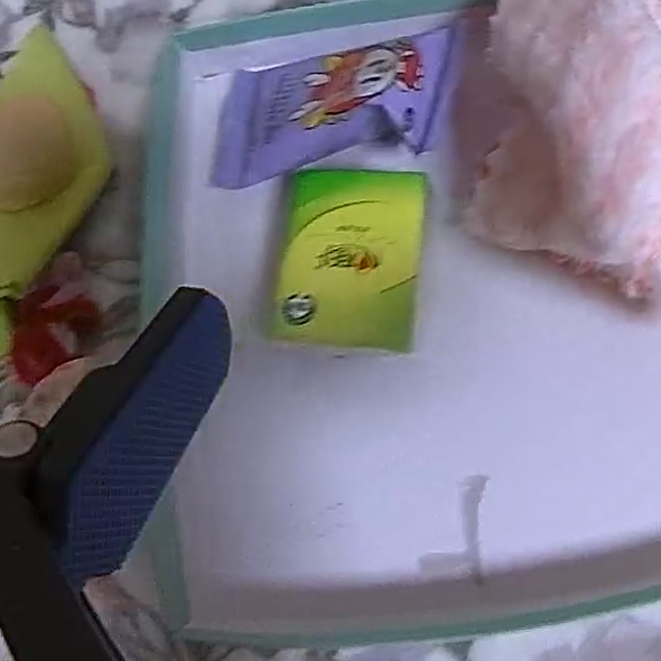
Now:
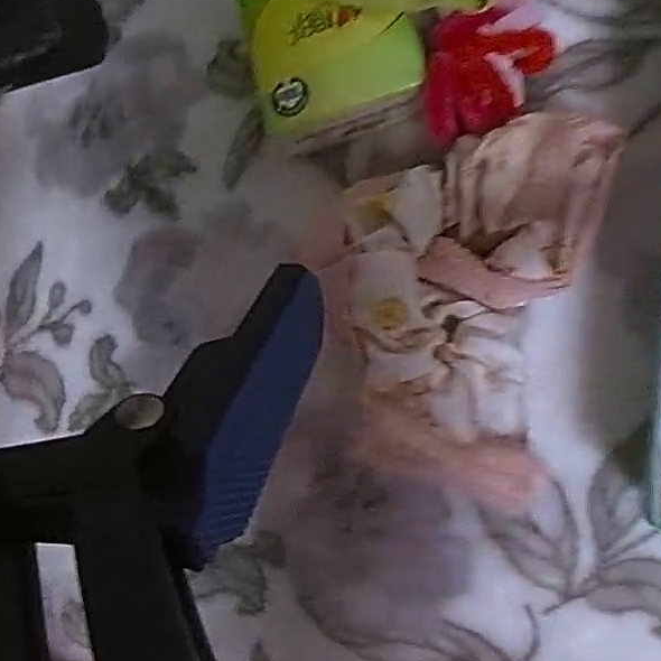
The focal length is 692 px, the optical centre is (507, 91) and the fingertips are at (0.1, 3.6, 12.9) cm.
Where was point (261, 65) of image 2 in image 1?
out of view
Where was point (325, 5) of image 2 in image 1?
out of view
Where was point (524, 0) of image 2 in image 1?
[70, 277]
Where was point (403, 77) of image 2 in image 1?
[2, 345]
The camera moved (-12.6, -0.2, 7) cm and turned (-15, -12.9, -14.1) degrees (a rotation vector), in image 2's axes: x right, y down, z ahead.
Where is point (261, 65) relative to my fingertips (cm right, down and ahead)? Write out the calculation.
Same point in image 1: out of view, so can't triangulate
Depth ~ 18.3 cm
Right of the camera ~ -6.8 cm
Down from the camera ~ -0.7 cm
From the fingertips = (right, down, depth) - fingertips = (-6.8, -0.7, 18.3) - (0.1, 3.6, 12.9) = (-6.9, -4.3, 5.4) cm
If I closed now, would that point be between the fingertips? no
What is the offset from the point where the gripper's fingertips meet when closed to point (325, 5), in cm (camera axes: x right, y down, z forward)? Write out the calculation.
Same point in image 1: out of view, so can't triangulate
Depth ~ 18.8 cm
Right of the camera ~ -5.1 cm
Down from the camera ~ -2.4 cm
From the fingertips = (right, down, depth) - fingertips = (-5.1, -2.4, 18.8) - (0.1, 3.6, 12.9) = (-5.2, -6.0, 5.9) cm
If I closed now, would that point be between the fingertips? no
